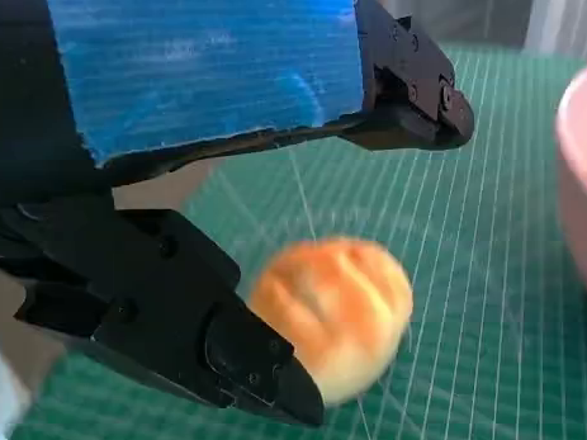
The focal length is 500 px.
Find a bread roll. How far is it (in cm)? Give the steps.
Location: (335, 296)
Opposite edges: (293, 245), (387, 366)
Size in pixels = √((387 - 293)² + (366 - 245)²) = 153 px
True size ≈ 7.0 cm
Distance from the camera = focal length · true size / size in pixels = 500 · 7.0 / 153 = 22.9 cm
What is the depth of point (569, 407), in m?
0.214
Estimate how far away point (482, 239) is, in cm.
29.2
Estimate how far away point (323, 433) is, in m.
0.208
